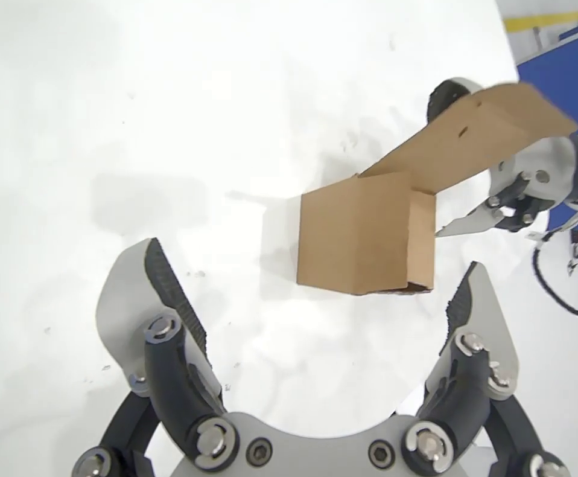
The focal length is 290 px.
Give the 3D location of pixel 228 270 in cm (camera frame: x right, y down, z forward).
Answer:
(-4.7, 2.5, 23.1)

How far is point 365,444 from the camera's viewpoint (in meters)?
0.06

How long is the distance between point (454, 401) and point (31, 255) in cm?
22.9

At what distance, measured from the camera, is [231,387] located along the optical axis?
22.8 cm

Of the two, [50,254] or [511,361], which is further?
[50,254]

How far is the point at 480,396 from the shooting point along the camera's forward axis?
0.220 ft

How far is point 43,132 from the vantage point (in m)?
0.18

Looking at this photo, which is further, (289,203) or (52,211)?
(289,203)

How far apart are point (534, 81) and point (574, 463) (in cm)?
385.5

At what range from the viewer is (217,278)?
227mm

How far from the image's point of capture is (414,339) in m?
0.32

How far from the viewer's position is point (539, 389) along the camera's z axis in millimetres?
1982

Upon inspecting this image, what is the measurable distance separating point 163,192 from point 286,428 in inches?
8.67

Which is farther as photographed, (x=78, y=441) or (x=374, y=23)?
(x=374, y=23)

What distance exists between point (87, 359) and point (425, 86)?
42.6 cm

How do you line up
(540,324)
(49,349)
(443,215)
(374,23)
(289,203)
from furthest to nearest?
(540,324), (443,215), (374,23), (289,203), (49,349)

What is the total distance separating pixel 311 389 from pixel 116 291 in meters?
0.23

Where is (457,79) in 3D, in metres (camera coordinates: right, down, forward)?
(0.147, -0.140, 0.239)

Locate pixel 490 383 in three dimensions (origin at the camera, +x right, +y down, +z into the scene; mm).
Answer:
(56, 40, 71)

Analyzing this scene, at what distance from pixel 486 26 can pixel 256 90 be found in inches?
16.54

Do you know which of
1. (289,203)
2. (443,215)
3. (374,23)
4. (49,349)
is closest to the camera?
(49,349)

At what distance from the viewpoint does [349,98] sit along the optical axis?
0.948 feet

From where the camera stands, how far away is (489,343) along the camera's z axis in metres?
0.08
